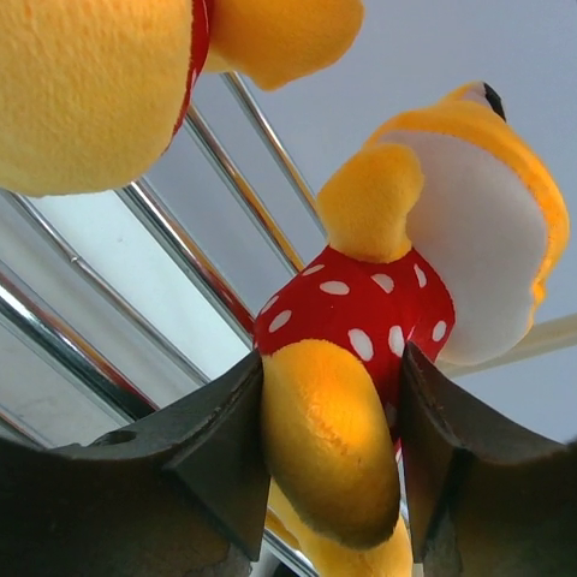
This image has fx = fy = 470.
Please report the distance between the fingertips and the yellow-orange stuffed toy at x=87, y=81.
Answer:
10.4 centimeters in a straight line.
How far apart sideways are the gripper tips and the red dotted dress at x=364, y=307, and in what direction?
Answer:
Maybe 0.7 centimeters to the right.
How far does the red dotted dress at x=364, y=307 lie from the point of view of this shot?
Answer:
Close to 12.8 centimeters.
